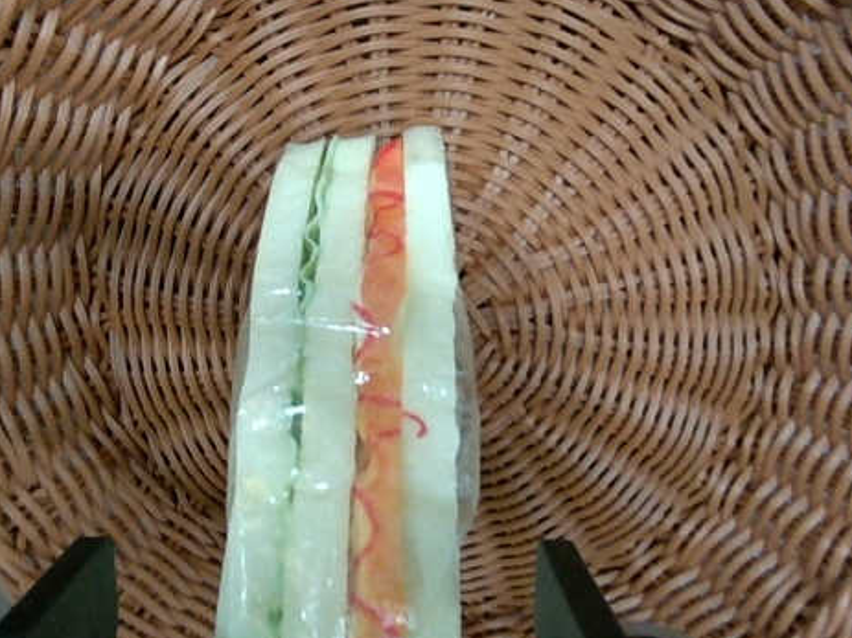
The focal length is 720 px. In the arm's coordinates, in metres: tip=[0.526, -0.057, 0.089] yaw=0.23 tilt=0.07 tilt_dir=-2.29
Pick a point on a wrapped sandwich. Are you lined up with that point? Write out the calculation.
Wrapped sandwich: at (345, 425)
Spot straight below the gripper: (331, 550)
Gap right in the image ~ 0.004 m
Gap up in the image ~ 0.031 m
Image right, in the arm's axes = (cos(yaw), sin(yaw)) = (cos(0.23), sin(0.23)) = (0.974, 0.228)
Image up, in the arm's axes = (-sin(yaw), cos(yaw)) = (-0.228, 0.974)
Move = gap right * image right + gap up * image up = 0.004 * (0.974, 0.228) + 0.031 * (-0.228, 0.974) = (-0.003, 0.031) m
New position = tip + move = (0.526, -0.057) + (-0.003, 0.031) = (0.523, -0.026) m
Length of the move = sqrt((-0.003)**2 + 0.031**2) = 0.031 m
Lined up (within 0.02 m)? 0.031 >= 0.02, so no
